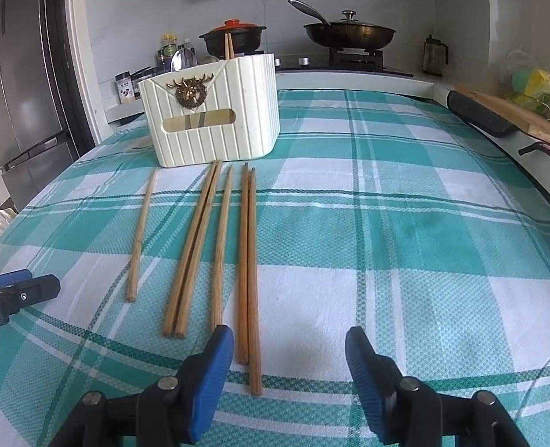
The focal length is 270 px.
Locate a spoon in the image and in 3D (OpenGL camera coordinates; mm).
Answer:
[184, 59], at (-140, 258, -345)

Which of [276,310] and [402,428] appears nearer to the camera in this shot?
[402,428]

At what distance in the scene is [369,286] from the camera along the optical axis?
0.511ft

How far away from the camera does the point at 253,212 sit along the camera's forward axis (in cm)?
22.5

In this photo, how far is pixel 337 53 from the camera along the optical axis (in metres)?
0.779

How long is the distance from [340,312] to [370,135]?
0.305 metres

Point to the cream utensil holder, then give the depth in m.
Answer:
(212, 114), 0.291 m

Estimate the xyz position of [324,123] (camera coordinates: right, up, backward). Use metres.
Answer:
(0.079, 0.168, -0.421)

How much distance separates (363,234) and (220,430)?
6.34 inches

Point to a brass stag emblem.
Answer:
[191, 89]

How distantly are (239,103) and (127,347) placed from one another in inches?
10.10

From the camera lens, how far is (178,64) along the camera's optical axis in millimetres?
345

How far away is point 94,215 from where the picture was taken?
0.272m

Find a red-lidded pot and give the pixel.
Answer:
(234,37)

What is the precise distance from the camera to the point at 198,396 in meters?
0.065

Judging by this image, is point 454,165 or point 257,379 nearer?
point 257,379

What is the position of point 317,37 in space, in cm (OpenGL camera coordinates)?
(13.5, 64.9, -76.2)

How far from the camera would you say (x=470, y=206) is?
21.2cm

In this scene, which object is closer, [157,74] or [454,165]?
[454,165]

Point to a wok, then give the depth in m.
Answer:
(350, 32), 0.677 m

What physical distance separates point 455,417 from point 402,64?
1.355m

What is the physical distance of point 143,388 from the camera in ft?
0.370
